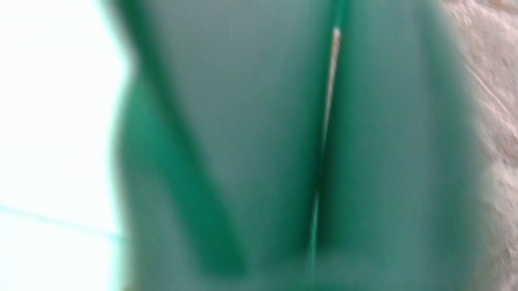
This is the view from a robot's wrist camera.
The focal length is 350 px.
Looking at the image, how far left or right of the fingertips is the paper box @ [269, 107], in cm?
Left by 1.1 cm.
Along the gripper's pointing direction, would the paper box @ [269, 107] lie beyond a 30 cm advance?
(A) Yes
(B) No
(B)
